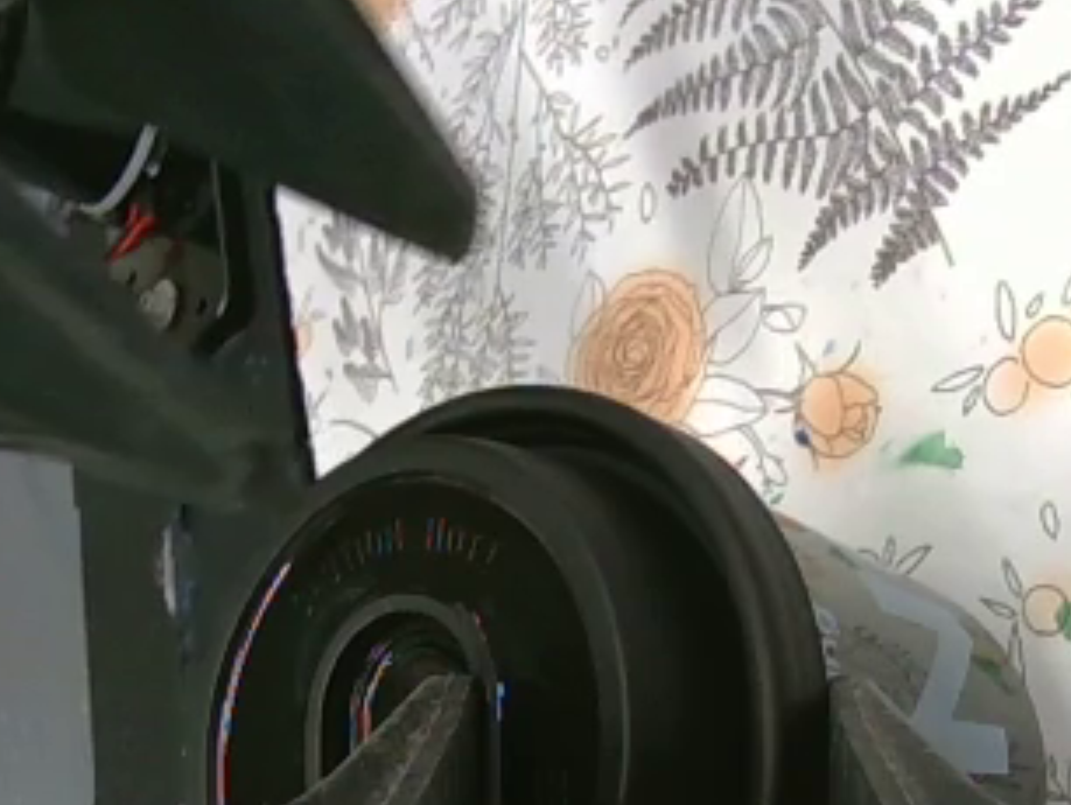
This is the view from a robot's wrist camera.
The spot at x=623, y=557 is 103 mm above the tabletop.
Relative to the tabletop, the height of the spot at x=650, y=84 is 0 mm.
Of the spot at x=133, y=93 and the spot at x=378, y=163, the spot at x=133, y=93 is higher.
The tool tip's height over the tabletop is 91 mm.
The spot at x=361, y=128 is 102 mm above the tabletop.
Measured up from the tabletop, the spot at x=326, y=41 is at 112 mm.
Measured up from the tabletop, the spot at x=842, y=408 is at 0 mm.
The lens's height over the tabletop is 201 mm.
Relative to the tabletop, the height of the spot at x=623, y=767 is 107 mm.
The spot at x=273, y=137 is 107 mm above the tabletop.
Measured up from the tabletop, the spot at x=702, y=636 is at 96 mm.
